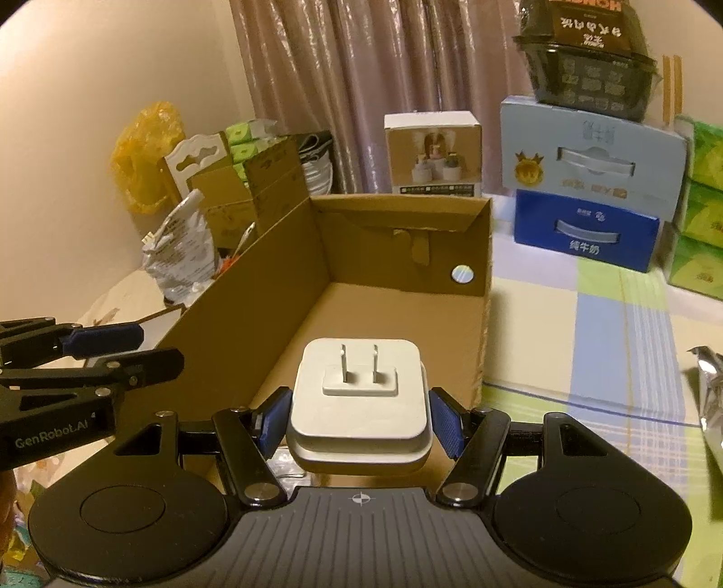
1. What depth would a depth sensor at the camera report for the spot at pixel x=641, y=420?
About 0.227 m
2. Which is nearer to the camera, would you say: the spot at pixel x=557, y=459 or the spot at pixel x=611, y=333?
The spot at pixel x=557, y=459
3. I want the one farther from the camera, the spot at pixel x=365, y=177 or the spot at pixel x=251, y=301.
The spot at pixel x=365, y=177
4. Report the depth value at the spot at pixel x=236, y=401.
About 0.304 m
5. What's the depth to the spot at pixel x=252, y=277?
About 0.308 m
